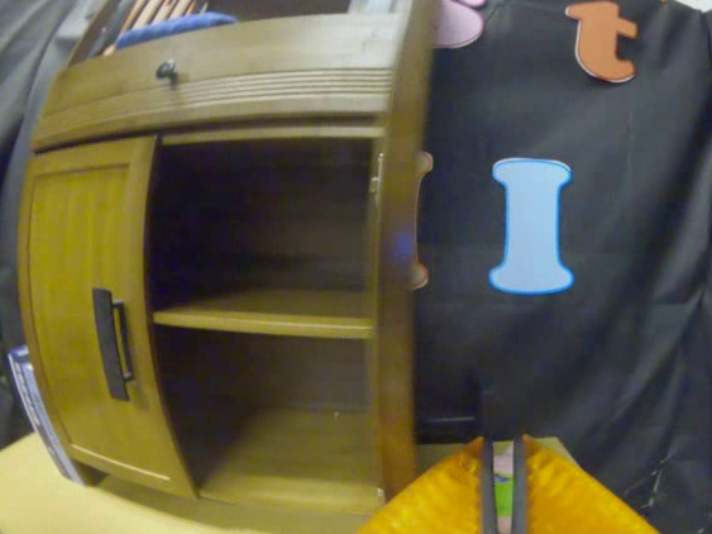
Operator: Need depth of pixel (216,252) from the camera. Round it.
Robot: Estimated at 30 inches.
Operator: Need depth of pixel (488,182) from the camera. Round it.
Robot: Estimated at 30 inches.
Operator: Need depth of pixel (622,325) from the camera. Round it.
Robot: Estimated at 29 inches.
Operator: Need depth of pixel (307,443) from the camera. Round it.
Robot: Estimated at 26 inches.
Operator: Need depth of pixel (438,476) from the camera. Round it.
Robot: Estimated at 4 inches.
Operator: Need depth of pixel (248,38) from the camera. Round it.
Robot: Estimated at 15 inches.
